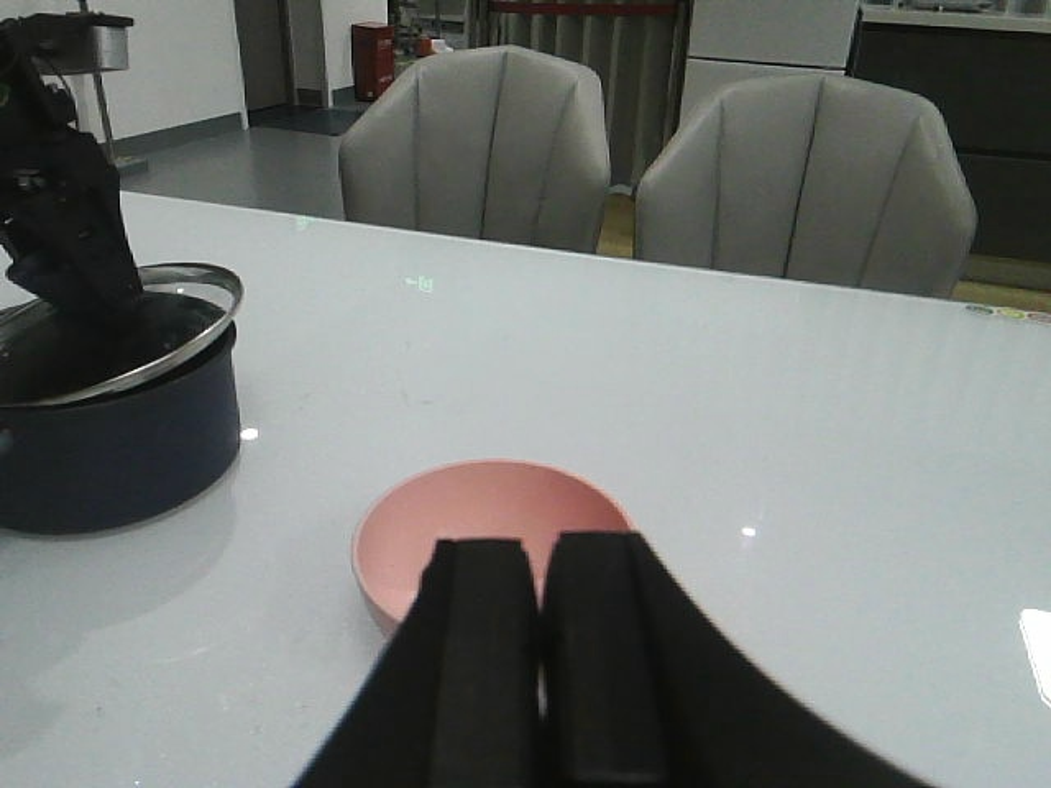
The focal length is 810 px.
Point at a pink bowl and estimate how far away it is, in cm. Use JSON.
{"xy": [483, 499], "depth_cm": 44.5}
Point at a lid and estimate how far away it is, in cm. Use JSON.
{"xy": [59, 360], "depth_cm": 44.8}
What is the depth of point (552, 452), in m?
0.564
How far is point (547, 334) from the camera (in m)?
0.744
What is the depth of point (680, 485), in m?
0.534
